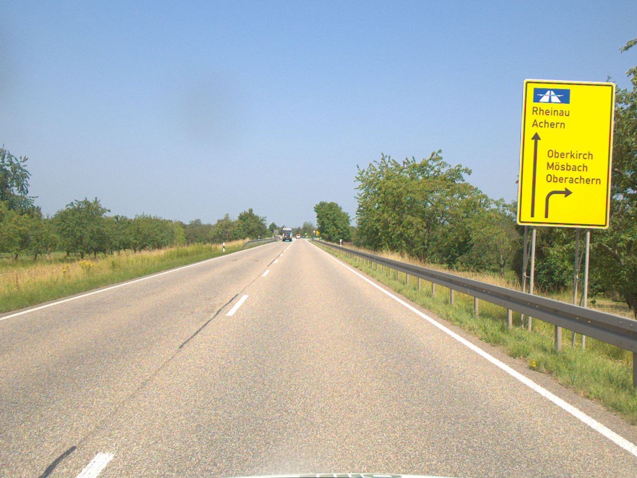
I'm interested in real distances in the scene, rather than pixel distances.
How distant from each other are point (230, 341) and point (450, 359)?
3.18 meters

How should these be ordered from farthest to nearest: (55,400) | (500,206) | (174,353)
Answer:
(500,206) → (174,353) → (55,400)

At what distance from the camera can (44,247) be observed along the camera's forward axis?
6419 cm

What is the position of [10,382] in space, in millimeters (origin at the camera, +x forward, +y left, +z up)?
(6669, 3200, -1415)

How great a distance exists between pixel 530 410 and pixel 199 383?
330cm

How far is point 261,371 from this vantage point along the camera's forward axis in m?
7.44

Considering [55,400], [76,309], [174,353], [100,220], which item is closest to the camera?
[55,400]

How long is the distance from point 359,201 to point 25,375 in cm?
5152

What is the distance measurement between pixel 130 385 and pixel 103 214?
66.4 meters

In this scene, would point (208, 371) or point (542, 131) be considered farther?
point (542, 131)

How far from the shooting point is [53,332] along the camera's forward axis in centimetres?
991

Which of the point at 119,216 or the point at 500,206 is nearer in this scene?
the point at 500,206

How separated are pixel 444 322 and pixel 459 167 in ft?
103

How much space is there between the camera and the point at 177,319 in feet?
38.5

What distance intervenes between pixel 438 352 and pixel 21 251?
55539 millimetres

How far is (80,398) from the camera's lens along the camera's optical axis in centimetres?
605

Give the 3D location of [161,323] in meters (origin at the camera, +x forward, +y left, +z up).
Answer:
(11.25, 2.74, -1.41)

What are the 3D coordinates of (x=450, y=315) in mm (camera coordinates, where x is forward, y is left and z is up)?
(12629, -2593, -1425)

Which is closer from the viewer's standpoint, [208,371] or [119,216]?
[208,371]

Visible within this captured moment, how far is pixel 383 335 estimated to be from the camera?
33.9 ft

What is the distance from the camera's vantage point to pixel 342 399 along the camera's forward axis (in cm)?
614

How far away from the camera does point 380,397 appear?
6296 millimetres

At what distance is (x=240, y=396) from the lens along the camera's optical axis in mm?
6205
